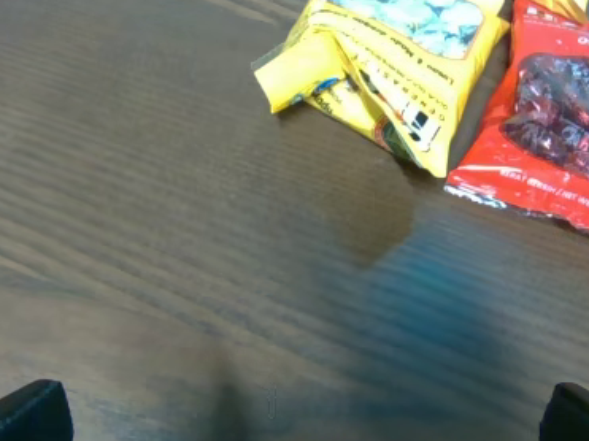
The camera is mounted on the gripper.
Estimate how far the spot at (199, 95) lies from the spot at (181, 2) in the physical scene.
0.074 meters.
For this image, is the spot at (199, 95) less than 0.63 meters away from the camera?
Yes.
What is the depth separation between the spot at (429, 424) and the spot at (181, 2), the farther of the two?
0.110 meters.
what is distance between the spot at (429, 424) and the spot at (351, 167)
0.117 meters.
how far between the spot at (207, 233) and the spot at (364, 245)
0.067 meters.
